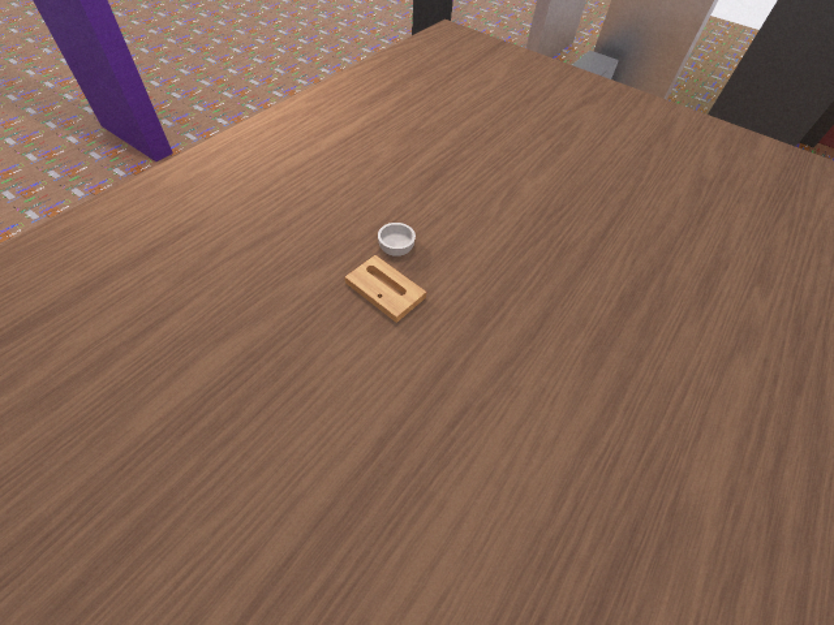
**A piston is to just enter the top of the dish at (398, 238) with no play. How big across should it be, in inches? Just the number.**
1.7

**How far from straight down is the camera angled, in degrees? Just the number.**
37

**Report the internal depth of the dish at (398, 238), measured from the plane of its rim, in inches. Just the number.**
0.5

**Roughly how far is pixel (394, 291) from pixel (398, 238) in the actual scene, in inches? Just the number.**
3.6

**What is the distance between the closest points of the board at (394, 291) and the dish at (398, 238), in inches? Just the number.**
0.7

